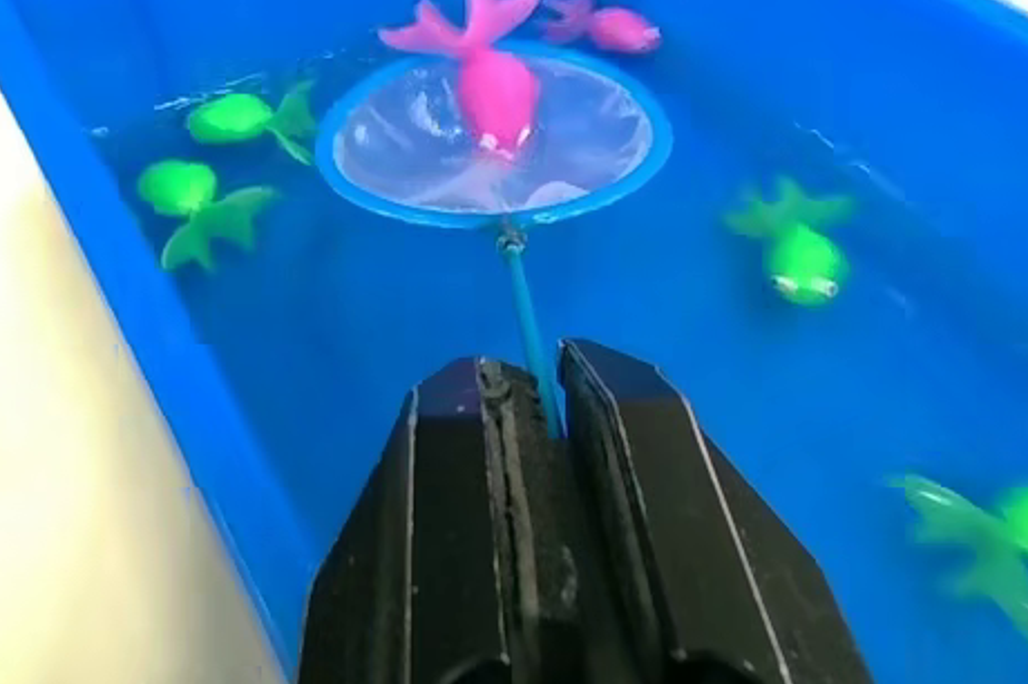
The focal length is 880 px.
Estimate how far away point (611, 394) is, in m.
0.075
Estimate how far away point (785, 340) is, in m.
0.218
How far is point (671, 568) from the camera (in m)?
0.061
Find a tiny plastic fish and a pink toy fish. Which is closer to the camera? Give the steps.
Tiny plastic fish: at (805, 264), depth ≈ 21.6 cm
Pink toy fish: at (617, 30), depth ≈ 27.4 cm
Compare the depths: 21.6 < 27.4
Answer: tiny plastic fish
